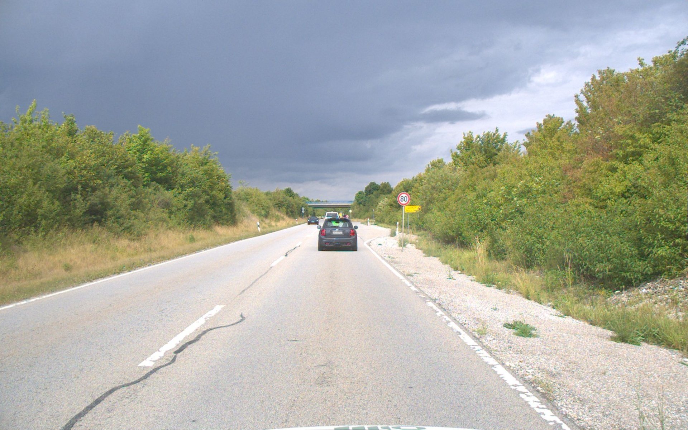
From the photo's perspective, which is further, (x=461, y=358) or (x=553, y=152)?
(x=553, y=152)

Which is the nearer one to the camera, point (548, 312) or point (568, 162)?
point (548, 312)

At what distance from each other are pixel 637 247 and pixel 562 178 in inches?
354

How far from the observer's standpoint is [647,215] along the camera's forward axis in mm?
11998

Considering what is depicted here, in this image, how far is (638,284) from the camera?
36.6ft

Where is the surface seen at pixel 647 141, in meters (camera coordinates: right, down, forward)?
(7.83, -1.76, 15.22)

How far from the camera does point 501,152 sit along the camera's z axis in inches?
1709

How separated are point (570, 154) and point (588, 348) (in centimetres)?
1770

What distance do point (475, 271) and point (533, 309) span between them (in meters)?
5.61

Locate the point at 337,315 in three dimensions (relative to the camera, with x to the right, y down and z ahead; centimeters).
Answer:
(-19, 154, 900)

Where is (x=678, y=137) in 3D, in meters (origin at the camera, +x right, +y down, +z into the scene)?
(8.27, -1.78, 14.57)

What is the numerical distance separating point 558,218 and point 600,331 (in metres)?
8.31

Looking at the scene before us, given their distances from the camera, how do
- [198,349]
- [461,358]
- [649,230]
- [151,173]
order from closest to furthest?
[461,358], [198,349], [649,230], [151,173]

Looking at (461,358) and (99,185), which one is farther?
(99,185)

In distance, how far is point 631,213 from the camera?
572 inches

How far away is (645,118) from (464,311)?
10.8 m

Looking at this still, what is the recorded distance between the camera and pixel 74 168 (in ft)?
81.4

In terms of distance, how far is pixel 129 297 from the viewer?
1105 cm

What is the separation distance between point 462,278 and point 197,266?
801cm

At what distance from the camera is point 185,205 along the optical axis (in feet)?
130

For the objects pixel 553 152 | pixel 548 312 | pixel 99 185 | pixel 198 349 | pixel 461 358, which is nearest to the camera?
pixel 461 358

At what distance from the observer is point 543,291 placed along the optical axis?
12.9 meters

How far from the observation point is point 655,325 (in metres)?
8.42
